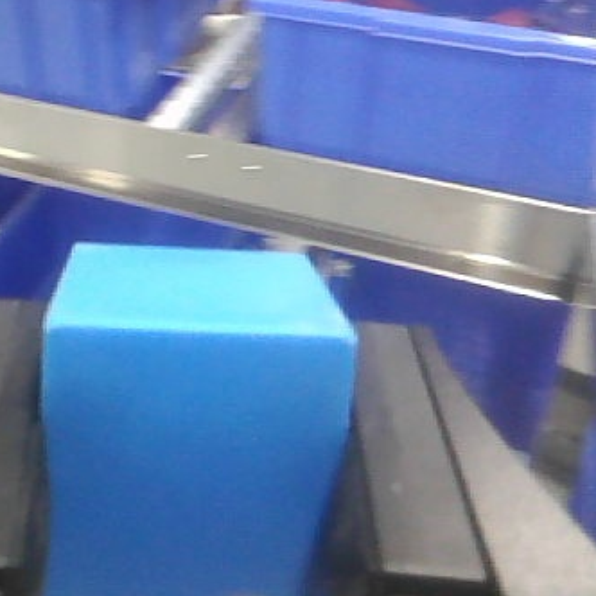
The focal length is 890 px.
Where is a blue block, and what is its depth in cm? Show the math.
Position in the image: (198, 429)
Edges: (46, 422), (347, 436)
Size in the image = √((347 − 46)² + (436 − 422)²) = 301 px
Physical size ≈ 3.4 cm
Distance from the camera = focal length × physical size ÷ size in the image = 890 × 3.4 ÷ 301 = 10.1 cm
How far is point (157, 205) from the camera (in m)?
0.898
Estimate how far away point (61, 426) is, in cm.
9.9
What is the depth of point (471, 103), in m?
0.740
